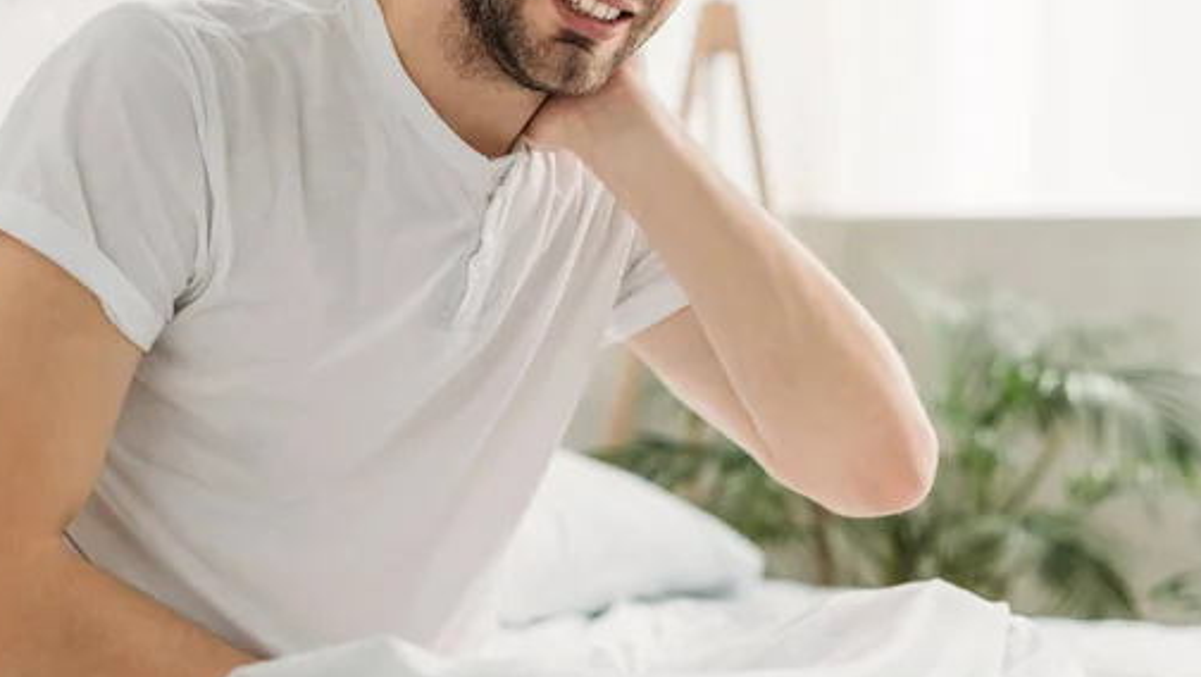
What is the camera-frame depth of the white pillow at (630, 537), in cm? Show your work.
Edge pixels: (496, 594), (763, 556)
Actual size across the view ~ 35.4 cm
Size in pixels = sqrt((763 - 496)**2 + (594 - 556)**2) = 270 px
Focal length ~ 1760 px
Depth = focal length * actual size / size in pixels = 1760 * 35.4 / 270 = 230.8 cm
